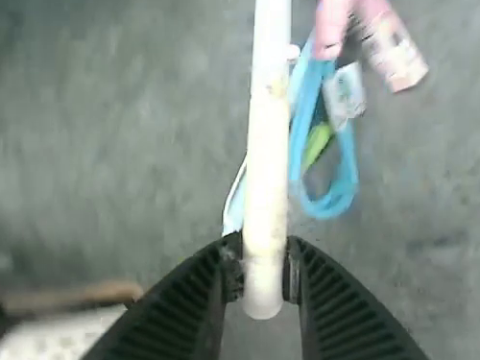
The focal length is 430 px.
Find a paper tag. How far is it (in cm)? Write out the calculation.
Location: (344, 90)
Endpoints: (339, 68), (349, 118)
Size in pixels = √((349 − 339)² + (118 − 68)²) = 51 px
True size ≈ 2.8 cm
Distance = focal length × true size / size in pixels = 430 × 2.8 / 51 = 23.6 cm
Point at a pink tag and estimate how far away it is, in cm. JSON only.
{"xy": [393, 52], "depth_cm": 23.4}
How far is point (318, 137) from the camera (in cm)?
23.7
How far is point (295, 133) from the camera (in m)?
0.221
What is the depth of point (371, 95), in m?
0.248
